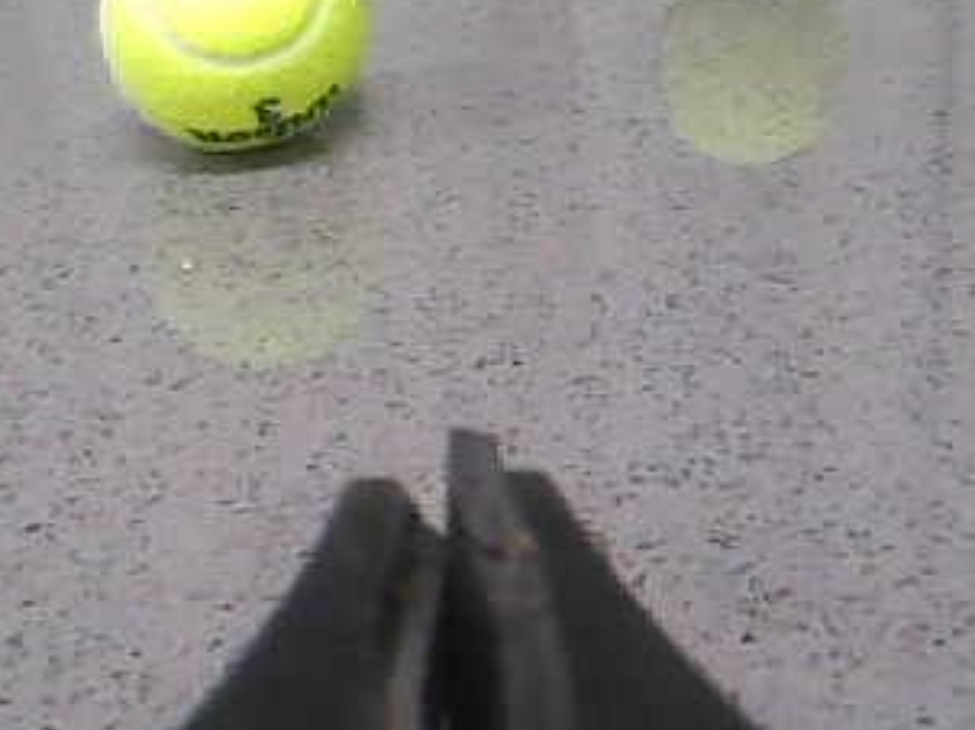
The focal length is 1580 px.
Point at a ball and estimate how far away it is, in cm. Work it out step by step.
Position in the image: (230, 1)
Endpoints: (101, 20), (363, 20)
Size in pixels = 363 - 101 = 262 px
Physical size: about 6.6 cm
Distance from the camera = focal length * physical size / size in pixels = 1580 * 6.6 / 262 = 39.8 cm
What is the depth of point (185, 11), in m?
0.389
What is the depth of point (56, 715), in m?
0.227
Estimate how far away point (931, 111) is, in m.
0.406
